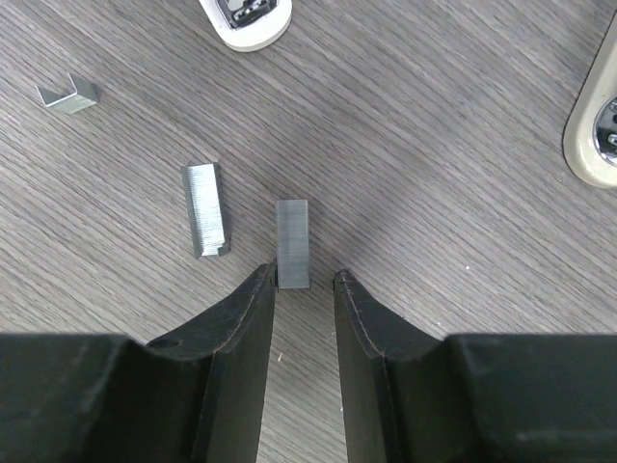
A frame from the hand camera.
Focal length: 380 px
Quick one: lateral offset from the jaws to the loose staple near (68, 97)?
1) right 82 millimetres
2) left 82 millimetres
2)
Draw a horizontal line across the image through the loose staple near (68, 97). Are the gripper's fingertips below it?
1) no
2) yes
2)
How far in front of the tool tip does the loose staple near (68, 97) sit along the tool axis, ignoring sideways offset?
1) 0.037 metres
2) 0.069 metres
1)
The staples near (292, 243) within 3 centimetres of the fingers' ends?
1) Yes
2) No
1)
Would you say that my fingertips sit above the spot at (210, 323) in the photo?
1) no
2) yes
2)
